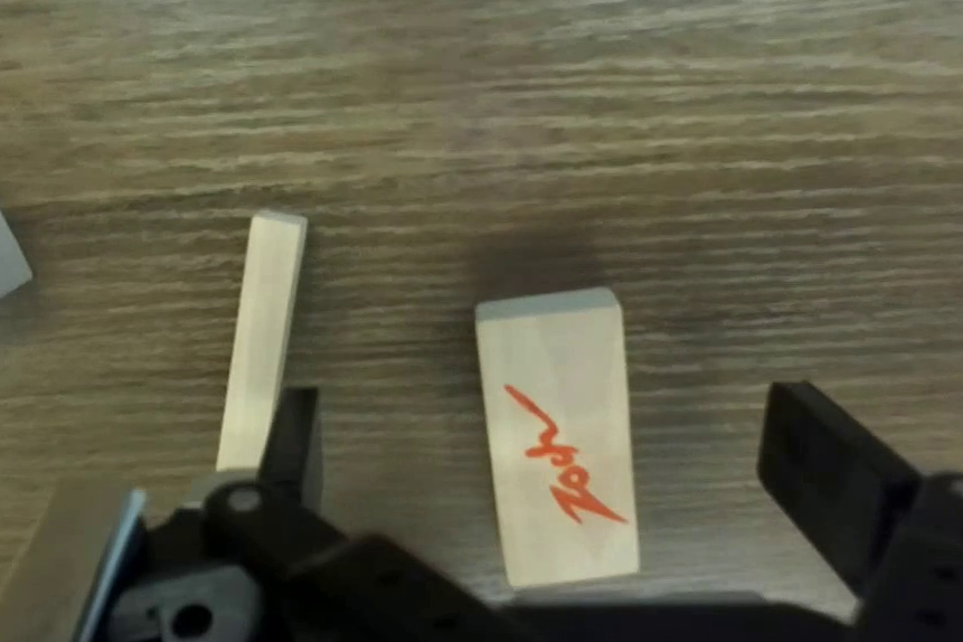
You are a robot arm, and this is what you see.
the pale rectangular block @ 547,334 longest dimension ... 59 mm.
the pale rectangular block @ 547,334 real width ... 27 mm.
